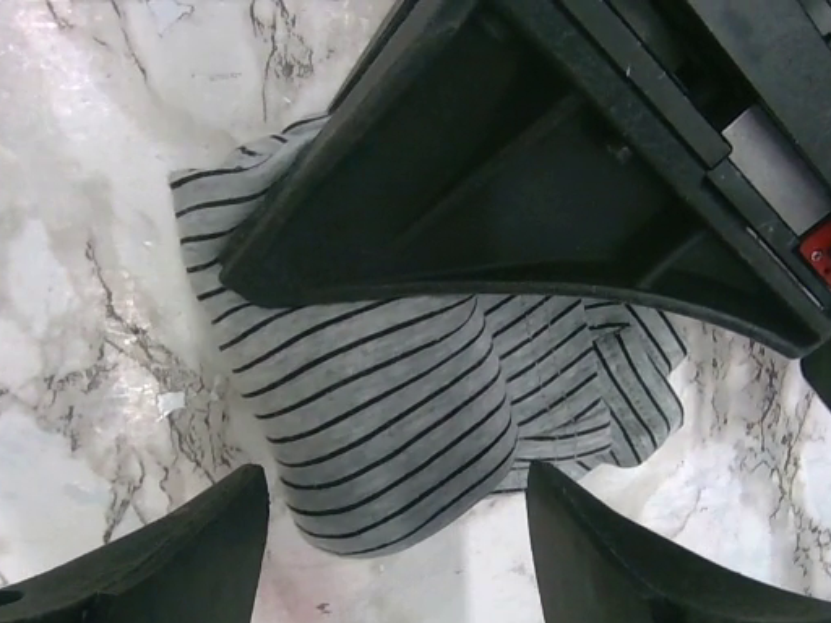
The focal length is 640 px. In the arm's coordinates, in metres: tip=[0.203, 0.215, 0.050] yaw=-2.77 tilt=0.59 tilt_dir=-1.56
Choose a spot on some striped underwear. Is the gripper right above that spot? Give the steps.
Striped underwear: at (404, 409)
Spot straight below the gripper: (395, 476)
Offset right in the picture ≈ 0.003 m
Offset up in the picture ≈ 0.016 m
Picture right, in the arm's axes = (cos(yaw), sin(yaw)) = (cos(-2.77), sin(-2.77)) = (-0.932, -0.363)
Picture up, in the arm's axes = (-sin(yaw), cos(yaw)) = (0.363, -0.932)
Move = offset right · picture right + offset up · picture up = 0.003 · (-0.932, -0.363) + 0.016 · (0.363, -0.932) = (0.003, -0.016) m
New position = tip + move = (0.203, 0.215) + (0.003, -0.016) = (0.206, 0.199) m
Distance to move = √(0.003² + (-0.016)²) = 0.016 m
Lined up (within 0.02 m)? 0.016 < 0.02, so yes
